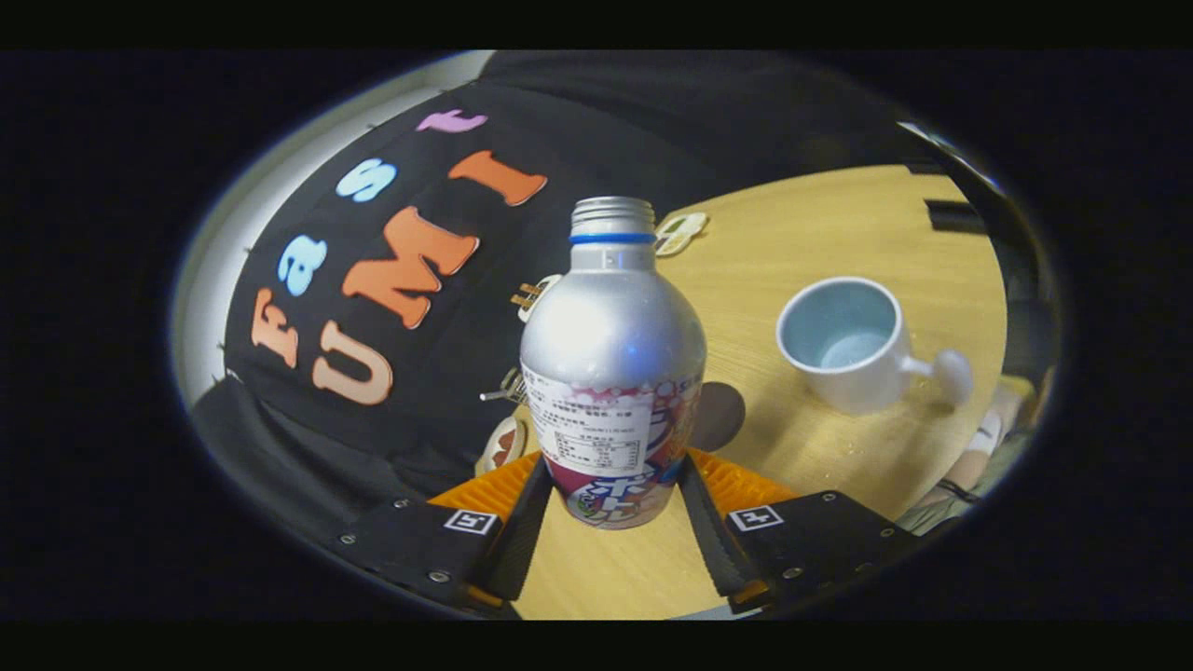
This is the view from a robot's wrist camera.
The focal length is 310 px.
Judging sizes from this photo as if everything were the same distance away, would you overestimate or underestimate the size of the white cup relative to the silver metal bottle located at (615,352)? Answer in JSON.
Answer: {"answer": "underestimate"}
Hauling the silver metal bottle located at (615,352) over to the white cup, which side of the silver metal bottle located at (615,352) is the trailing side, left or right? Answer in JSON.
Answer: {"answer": "left"}
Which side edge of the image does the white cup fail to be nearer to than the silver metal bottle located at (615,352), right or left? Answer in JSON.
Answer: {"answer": "left"}
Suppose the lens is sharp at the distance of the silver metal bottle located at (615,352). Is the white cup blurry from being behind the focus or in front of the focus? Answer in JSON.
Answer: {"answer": "behind the focus"}
